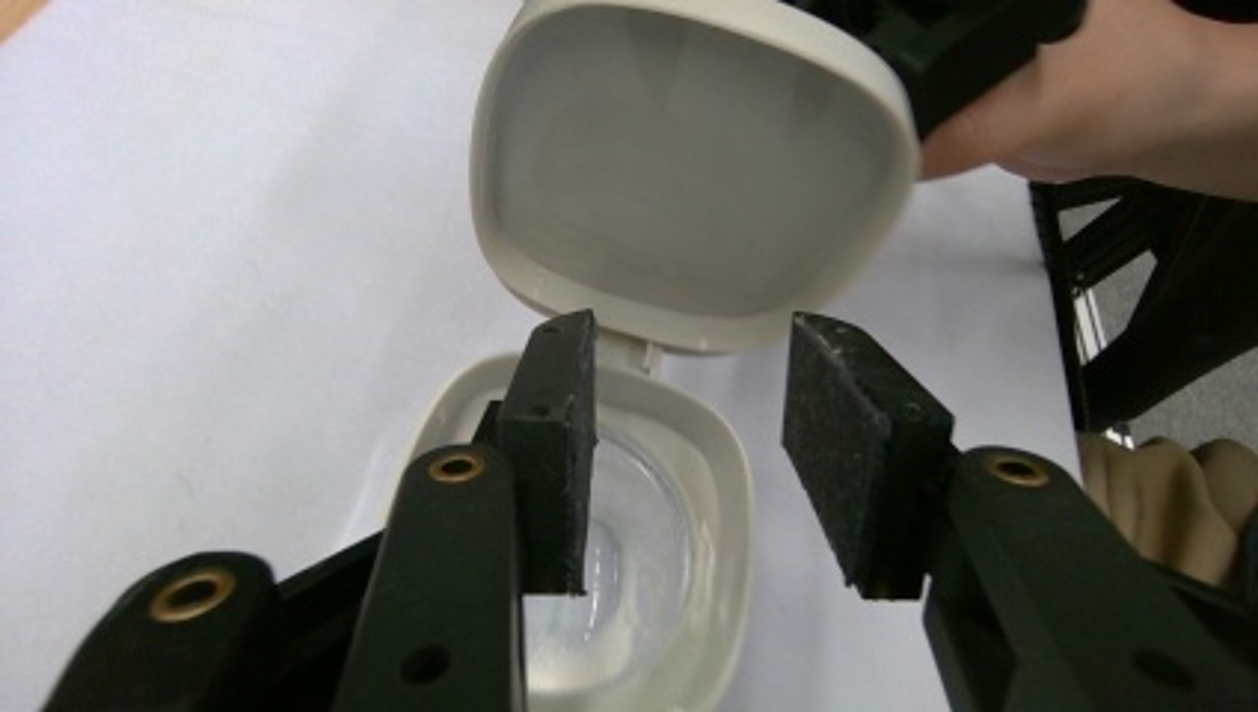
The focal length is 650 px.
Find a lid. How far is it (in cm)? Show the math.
Location: (695, 140)
Edge pixels: (473, 176), (915, 176)
Apparent size = 915 - 473 = 442 px
Real size ≈ 7.8 cm
Depth = focal length × real size / apparent size = 650 × 7.8 / 442 = 11.5 cm
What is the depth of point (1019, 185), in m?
0.378
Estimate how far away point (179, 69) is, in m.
0.283
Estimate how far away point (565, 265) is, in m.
0.142
